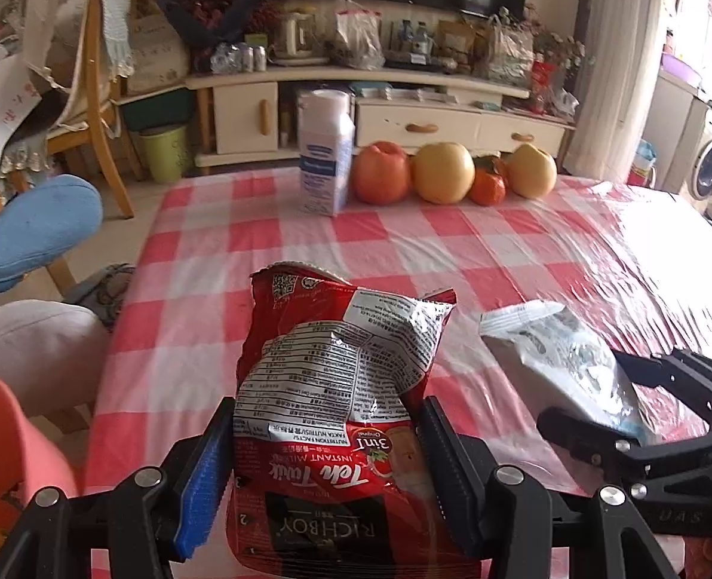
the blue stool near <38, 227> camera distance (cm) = 43.8
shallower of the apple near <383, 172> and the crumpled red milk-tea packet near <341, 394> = crumpled red milk-tea packet
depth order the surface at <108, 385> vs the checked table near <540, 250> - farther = checked table near <540, 250>
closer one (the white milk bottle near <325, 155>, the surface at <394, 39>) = white milk bottle near <325, 155>
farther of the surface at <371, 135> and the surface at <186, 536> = surface at <371, 135>
